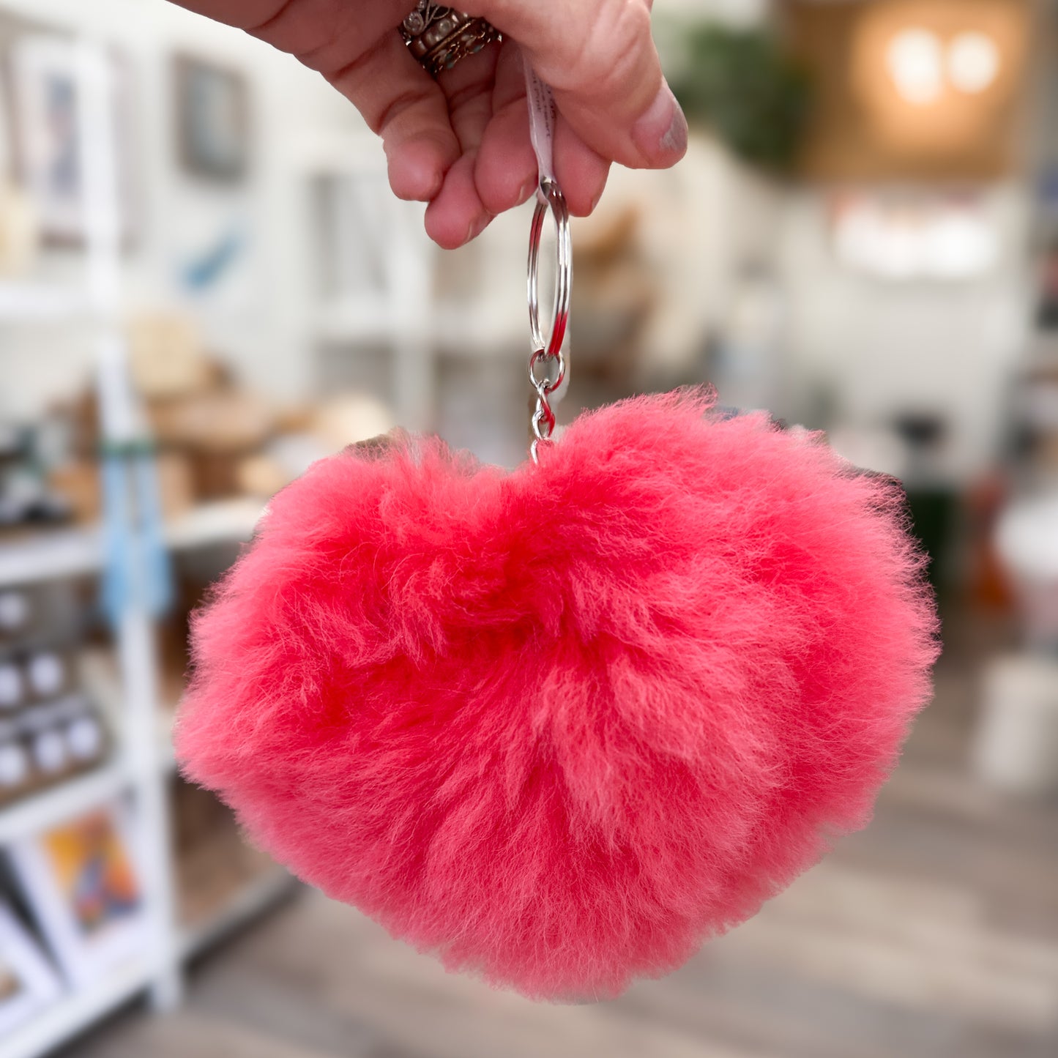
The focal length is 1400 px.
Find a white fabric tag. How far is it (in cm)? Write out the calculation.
Position in the image: (541, 121)
Endpoints: (523, 56), (542, 197)
Size in pixels = √((542 - 523)² + (197 - 56)²) = 142 px
Real size ≈ 2.5 cm
Distance from the camera = focal length × real size / size in pixels = 1400 × 2.5 / 142 = 24.6 cm
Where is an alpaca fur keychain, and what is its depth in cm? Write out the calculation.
Position in the image: (563, 678)
Endpoints: (182, 755), (931, 615)
Size in pixels = √((931 - 182)² + (755 - 615)²) = 762 px
Real size ≈ 12.6 cm
Distance from the camera = focal length × real size / size in pixels = 1400 × 12.6 / 762 = 23.1 cm
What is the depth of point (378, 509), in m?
0.236
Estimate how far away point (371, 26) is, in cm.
27.0
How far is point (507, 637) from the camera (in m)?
0.233
